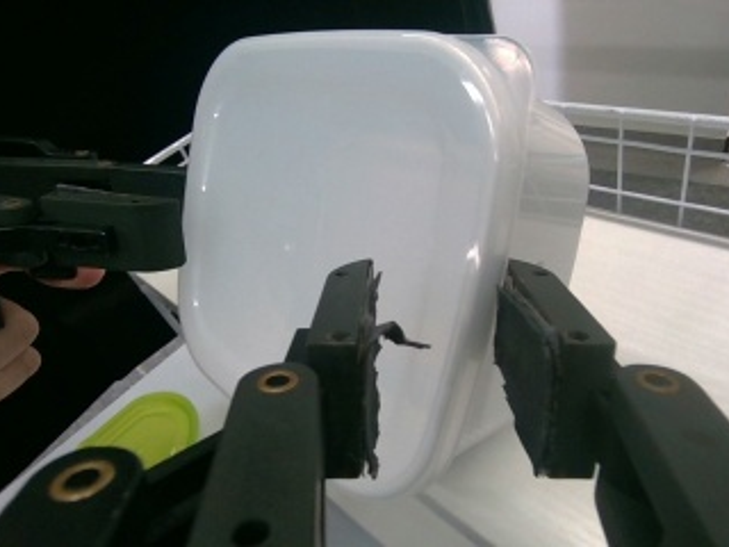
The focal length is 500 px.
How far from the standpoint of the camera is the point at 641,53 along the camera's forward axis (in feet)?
4.687

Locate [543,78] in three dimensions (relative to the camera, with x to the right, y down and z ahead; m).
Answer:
(0.629, -0.683, 1.694)

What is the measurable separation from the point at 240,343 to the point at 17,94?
98.6cm

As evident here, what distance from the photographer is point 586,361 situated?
7.2 cm

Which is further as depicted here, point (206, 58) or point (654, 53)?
point (654, 53)

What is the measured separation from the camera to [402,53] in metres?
0.129

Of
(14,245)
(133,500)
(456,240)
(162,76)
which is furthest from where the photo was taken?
(162,76)

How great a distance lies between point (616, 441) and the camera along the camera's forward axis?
0.065m

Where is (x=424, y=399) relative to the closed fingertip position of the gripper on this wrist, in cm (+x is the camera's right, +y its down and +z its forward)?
(-0.2, 2.4, 0.5)

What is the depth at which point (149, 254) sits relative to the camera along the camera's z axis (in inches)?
6.72

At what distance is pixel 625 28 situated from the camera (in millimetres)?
1413

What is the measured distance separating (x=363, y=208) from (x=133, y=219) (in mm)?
75

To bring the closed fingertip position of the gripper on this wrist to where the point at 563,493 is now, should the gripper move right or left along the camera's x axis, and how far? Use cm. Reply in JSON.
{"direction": "right", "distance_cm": 4.2}

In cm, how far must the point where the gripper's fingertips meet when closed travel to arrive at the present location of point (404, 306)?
1.8

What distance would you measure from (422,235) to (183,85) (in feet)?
3.664

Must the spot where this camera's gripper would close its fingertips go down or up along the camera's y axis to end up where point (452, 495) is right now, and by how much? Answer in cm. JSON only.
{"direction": "down", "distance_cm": 6.2}

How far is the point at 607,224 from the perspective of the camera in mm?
216

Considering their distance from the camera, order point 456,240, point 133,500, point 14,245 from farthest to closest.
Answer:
point 14,245, point 456,240, point 133,500

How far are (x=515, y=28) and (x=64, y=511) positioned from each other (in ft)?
6.190

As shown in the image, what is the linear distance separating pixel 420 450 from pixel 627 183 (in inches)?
62.56

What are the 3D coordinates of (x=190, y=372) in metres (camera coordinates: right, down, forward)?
(-0.182, 0.105, 0.534)

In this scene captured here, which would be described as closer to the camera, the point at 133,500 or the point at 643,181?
the point at 133,500

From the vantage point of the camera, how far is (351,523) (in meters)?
0.362

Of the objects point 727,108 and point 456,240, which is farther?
point 727,108

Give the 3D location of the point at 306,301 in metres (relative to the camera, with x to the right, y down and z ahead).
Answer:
(-0.020, 0.010, 0.175)

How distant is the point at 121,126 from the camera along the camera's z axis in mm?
1040

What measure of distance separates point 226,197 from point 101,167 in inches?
2.17
